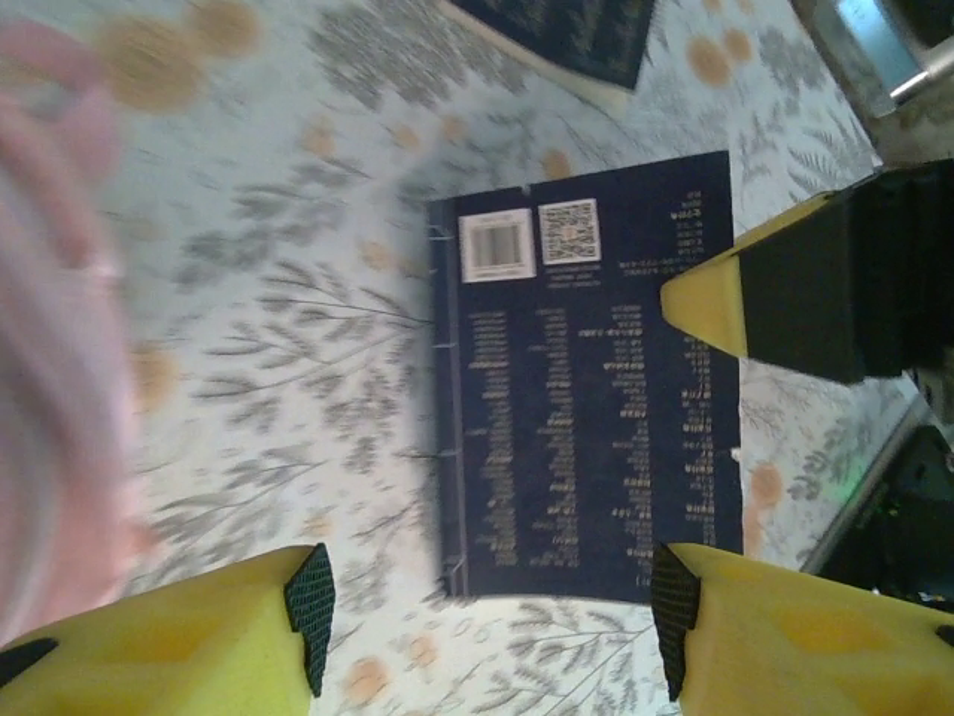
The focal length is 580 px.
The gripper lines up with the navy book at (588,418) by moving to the right.
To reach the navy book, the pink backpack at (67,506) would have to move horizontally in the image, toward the right.
